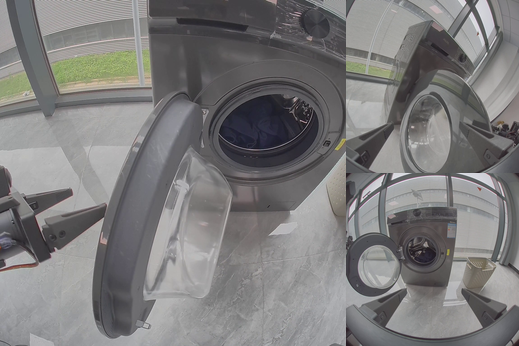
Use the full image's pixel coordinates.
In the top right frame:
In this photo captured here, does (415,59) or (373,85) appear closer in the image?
(415,59)

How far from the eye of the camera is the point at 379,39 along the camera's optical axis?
0.616 m

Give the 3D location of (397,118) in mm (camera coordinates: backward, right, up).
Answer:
(-510, -289, -267)

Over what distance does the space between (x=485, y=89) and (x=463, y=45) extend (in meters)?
1.752

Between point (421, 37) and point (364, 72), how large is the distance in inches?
41.65

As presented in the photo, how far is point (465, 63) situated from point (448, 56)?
179 mm

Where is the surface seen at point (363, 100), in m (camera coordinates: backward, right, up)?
(-0.534, -0.750, -0.152)

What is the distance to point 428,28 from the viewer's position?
0.748 ft

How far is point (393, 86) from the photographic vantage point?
0.409m

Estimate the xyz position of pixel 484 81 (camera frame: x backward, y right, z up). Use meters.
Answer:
(-2.177, 1.835, 0.188)

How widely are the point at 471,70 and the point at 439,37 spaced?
450 mm

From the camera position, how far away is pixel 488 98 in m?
2.093

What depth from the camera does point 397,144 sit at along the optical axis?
446 mm

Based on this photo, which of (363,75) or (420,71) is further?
(363,75)

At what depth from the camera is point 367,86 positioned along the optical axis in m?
0.707

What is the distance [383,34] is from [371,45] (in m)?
0.203

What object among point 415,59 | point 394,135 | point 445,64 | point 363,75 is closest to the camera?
point 415,59

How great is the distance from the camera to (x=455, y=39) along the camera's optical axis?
1.145m

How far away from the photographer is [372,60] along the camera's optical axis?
713 mm

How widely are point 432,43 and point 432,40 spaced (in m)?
0.017

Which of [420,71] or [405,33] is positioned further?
[405,33]

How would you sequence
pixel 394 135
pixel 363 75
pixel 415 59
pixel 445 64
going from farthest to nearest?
1. pixel 363 75
2. pixel 394 135
3. pixel 445 64
4. pixel 415 59

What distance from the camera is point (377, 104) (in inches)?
24.50
